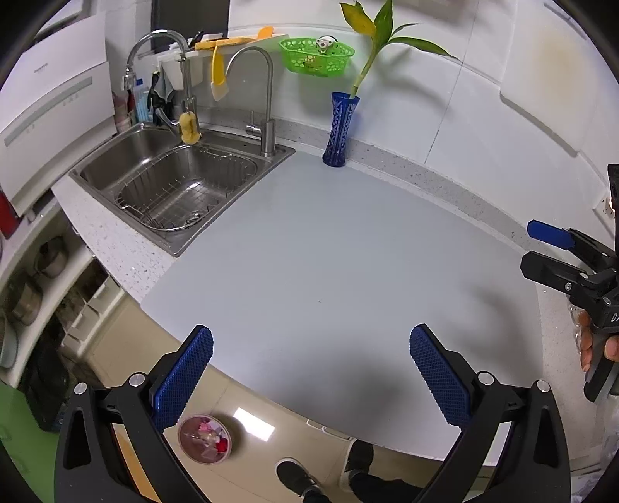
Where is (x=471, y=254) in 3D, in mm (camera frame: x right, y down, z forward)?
(334, -15, 417)

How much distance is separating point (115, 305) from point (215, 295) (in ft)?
3.871

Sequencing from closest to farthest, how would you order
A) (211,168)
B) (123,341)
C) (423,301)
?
(423,301)
(211,168)
(123,341)

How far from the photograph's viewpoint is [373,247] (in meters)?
0.391

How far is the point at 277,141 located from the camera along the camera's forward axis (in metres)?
0.589

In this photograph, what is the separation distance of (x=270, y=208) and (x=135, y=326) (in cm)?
114.7

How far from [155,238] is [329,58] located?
1.505 ft

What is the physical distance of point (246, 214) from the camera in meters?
0.403

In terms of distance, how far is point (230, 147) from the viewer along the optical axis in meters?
0.556

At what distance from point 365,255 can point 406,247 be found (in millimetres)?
87

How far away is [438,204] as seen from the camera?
19.71 inches

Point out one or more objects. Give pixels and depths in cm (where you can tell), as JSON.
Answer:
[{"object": "blue vase", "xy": [339, 132], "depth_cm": 46.3}, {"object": "round trash bin", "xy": [204, 438], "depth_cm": 72.0}, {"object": "grey counter mat", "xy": [328, 251], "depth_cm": 37.4}, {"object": "steel sink", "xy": [173, 181], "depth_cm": 59.0}, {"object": "green basket", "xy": [315, 54]}]

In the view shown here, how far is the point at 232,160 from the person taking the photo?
53.9cm

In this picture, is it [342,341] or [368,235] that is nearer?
[342,341]

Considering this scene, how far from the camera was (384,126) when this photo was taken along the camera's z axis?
18.51 inches

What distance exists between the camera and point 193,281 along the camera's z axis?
0.313m

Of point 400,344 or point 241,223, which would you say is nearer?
point 400,344

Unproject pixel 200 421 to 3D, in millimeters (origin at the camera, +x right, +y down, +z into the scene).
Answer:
(-460, 655, 736)
